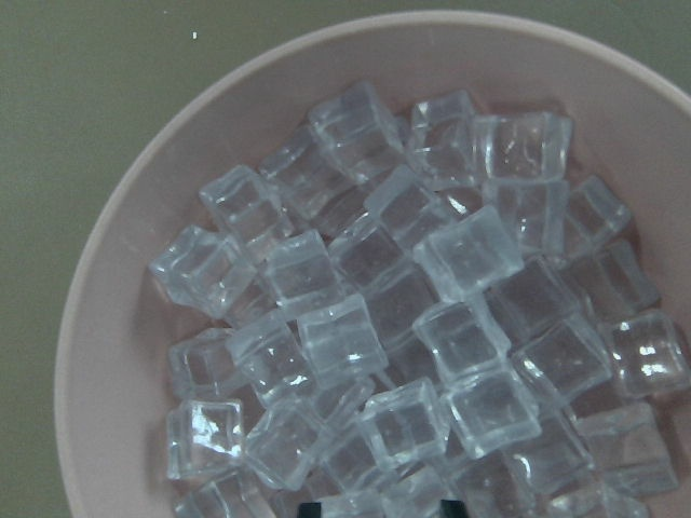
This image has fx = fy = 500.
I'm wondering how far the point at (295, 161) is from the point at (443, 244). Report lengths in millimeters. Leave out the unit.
56

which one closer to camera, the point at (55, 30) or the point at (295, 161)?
point at (295, 161)

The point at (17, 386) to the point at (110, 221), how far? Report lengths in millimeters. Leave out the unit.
150

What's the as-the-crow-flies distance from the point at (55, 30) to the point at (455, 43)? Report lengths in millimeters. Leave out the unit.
209

